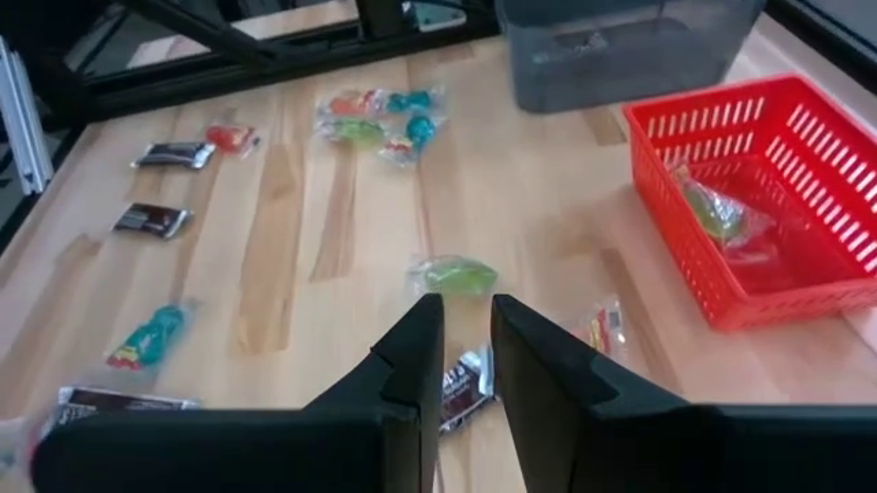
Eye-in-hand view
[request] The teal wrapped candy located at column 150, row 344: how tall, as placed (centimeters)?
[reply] 2.0 centimetres
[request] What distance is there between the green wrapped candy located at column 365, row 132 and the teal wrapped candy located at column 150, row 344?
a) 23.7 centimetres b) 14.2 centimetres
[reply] a
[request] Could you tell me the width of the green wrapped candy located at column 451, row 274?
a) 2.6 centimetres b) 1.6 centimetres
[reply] a
